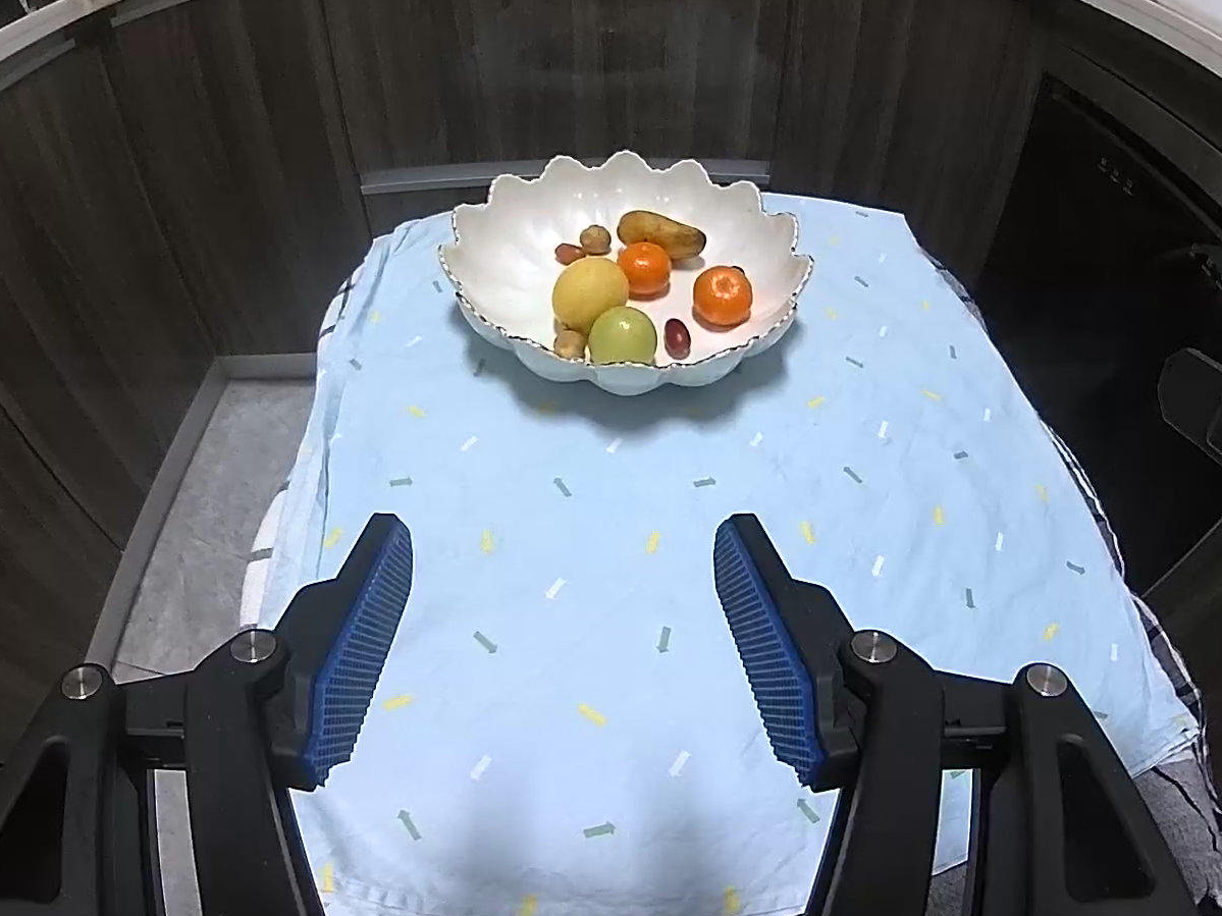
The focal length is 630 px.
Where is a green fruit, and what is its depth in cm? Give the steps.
Location: (623, 337)
Opposite edges: (590, 334), (656, 334)
Size in pixels = 656 - 590 = 66 px
Actual size ≈ 4.6 cm
Distance from the camera = focal length * actual size / size in pixels = 630 * 4.6 / 66 = 43.9 cm
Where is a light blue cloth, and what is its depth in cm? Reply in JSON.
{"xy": [561, 769], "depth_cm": 25.8}
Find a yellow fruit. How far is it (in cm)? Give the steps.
Location: (589, 286)
Opposite edges: (556, 315), (618, 266)
Size in pixels = sqrt((618 - 556)^2 + (315 - 266)^2) = 79 px
Actual size ≈ 5.8 cm
Distance from the camera = focal length * actual size / size in pixels = 630 * 5.8 / 79 = 46.3 cm
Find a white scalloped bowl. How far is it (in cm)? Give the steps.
Location: (498, 264)
Opposite edges: (443, 246), (796, 297)
Size in pixels = sqrt((796 - 443)^2 + (297 - 246)^2) = 357 px
Actual size ≈ 27.2 cm
Distance from the camera = focal length * actual size / size in pixels = 630 * 27.2 / 357 = 48.0 cm
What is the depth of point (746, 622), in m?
0.094
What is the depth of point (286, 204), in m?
0.865
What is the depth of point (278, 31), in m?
0.679
